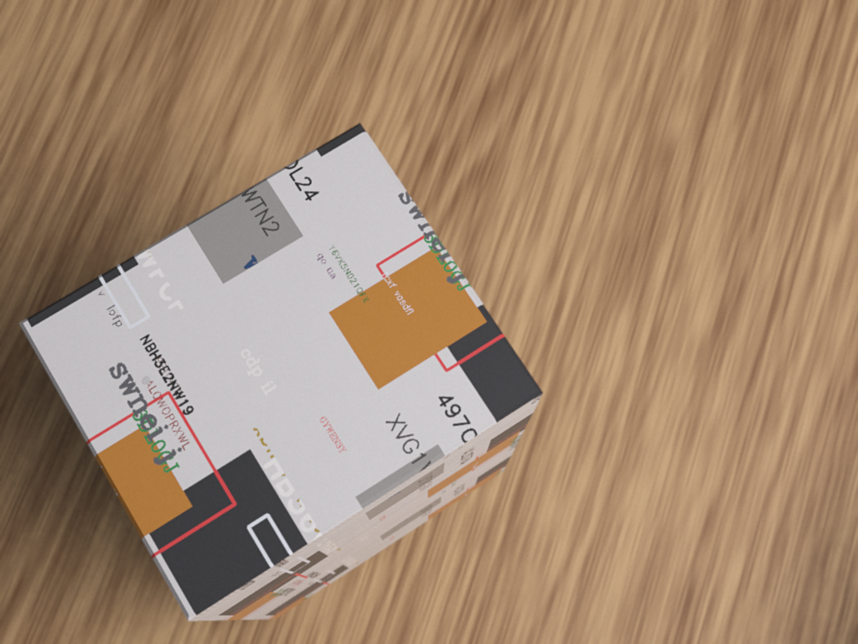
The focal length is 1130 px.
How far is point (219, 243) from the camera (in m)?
0.229
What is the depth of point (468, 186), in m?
0.366
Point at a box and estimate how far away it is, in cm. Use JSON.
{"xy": [286, 383], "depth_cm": 22.2}
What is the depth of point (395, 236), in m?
0.229
